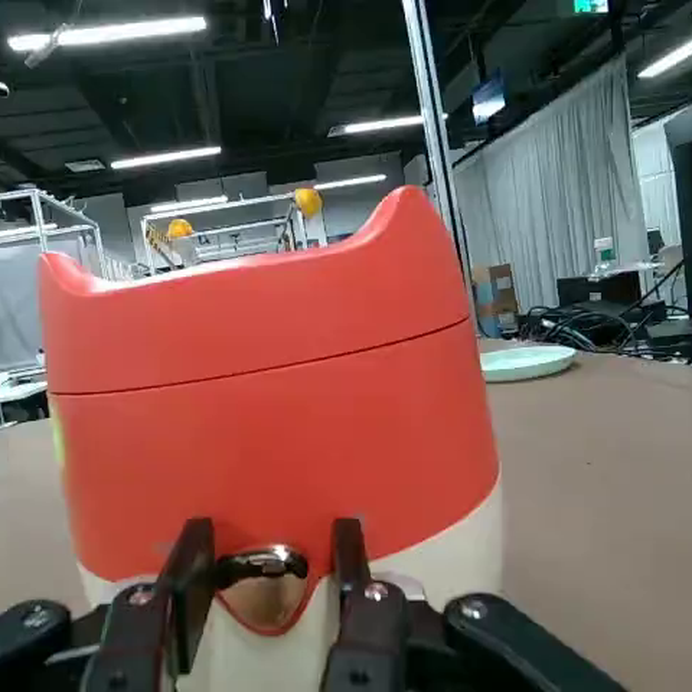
What's the camera depth reading for the silver latch at pixel 258,567?
A) 2 inches B) 6 inches C) 4 inches D) 3 inches
=> B
